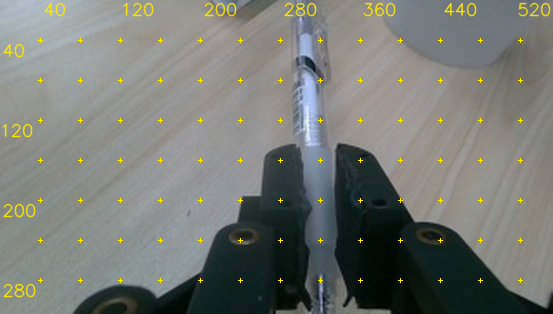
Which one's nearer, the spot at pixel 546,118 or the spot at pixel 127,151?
That's the spot at pixel 127,151.
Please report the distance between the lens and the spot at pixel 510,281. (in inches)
I'd estimate 6.1 in.
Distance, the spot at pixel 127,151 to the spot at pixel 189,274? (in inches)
I'd say 2.3 in.
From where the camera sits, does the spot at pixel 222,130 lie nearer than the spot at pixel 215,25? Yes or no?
yes
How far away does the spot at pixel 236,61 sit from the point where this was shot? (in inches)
The depth is 7.6 in.
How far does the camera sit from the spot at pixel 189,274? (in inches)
Its depth is about 5.3 in.
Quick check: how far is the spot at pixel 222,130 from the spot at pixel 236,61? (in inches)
Around 1.7 in, point to point.
